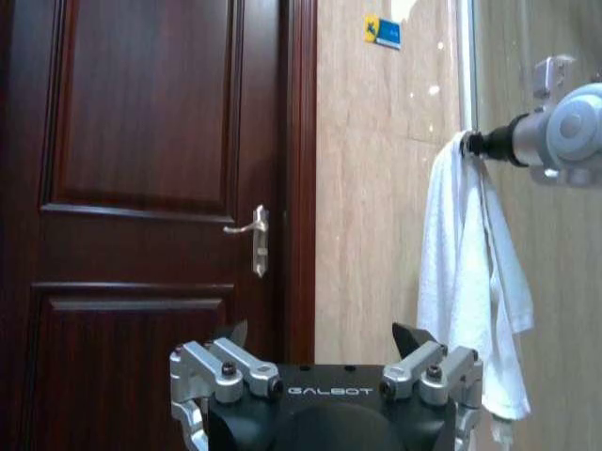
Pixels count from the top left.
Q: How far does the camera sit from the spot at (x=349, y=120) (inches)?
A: Approximately 33.0 in
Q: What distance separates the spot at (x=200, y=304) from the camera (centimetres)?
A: Approximately 75.8 cm
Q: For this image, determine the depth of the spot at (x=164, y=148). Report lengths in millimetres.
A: Approximately 758 mm
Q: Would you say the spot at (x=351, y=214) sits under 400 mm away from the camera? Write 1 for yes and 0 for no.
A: 0
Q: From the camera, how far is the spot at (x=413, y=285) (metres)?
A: Approximately 0.853 m
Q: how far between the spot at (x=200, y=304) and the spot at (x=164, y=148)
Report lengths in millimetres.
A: Approximately 303 mm
